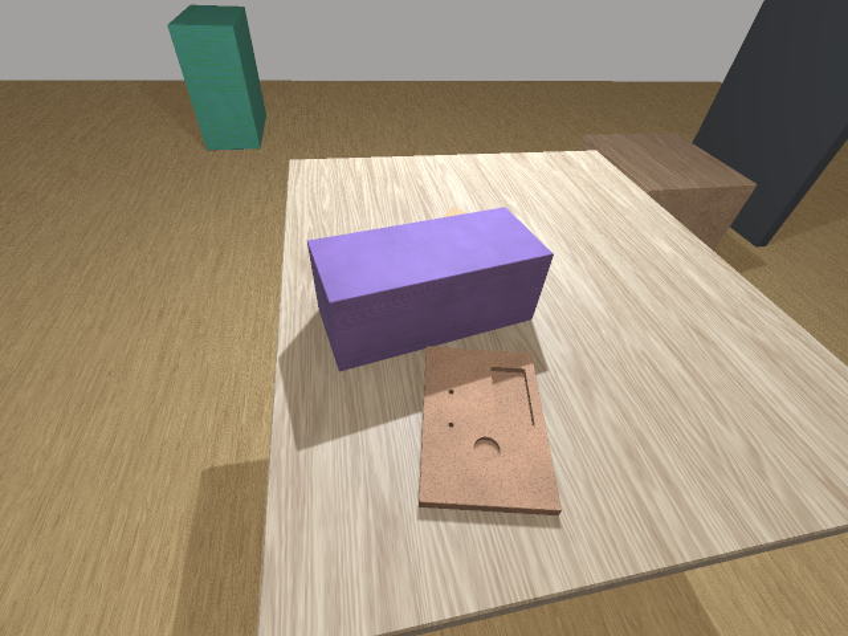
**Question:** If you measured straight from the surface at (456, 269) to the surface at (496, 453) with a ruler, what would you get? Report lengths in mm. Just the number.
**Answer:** 182

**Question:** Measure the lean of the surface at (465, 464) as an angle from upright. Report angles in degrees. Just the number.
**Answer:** 90

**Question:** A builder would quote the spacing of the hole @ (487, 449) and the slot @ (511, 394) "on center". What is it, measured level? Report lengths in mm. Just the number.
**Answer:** 69

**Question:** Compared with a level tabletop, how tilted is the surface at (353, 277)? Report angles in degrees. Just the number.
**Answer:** 0

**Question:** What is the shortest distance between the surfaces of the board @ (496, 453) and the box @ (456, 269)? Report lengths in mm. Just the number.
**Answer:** 5

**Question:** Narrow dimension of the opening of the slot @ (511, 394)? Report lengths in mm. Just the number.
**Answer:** 38

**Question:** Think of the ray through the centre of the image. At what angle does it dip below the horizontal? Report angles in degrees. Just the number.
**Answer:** 44

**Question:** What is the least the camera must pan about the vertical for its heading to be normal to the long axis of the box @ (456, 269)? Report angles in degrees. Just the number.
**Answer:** 22

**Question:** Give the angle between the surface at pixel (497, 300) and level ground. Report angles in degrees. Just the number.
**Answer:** 90

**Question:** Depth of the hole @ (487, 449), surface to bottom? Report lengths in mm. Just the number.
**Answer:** 5

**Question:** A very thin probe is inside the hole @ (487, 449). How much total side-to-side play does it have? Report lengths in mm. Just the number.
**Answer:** 25

